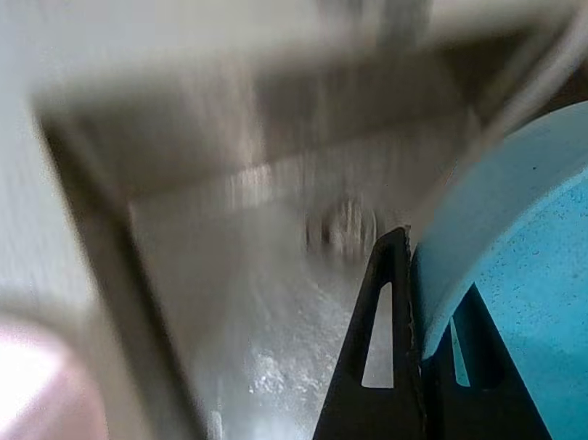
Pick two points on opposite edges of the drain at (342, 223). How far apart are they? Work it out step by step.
Physical size ≈ 7.9 cm
Edges: (334, 255), (351, 195)
Apparent size = √((351 − 334)² + (255 − 195)²) = 62 px
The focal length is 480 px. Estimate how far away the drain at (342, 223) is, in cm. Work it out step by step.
Distance from the camera = focal length × physical size ÷ apparent size = 480 × 7.9 ÷ 62 = 61.2 cm
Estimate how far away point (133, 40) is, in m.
0.336
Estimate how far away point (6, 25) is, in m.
0.311
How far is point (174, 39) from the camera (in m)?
0.346
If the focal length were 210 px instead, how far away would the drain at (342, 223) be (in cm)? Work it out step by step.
Distance from the camera = focal length × physical size ÷ apparent size = 210 × 7.9 ÷ 62 = 26.8 cm
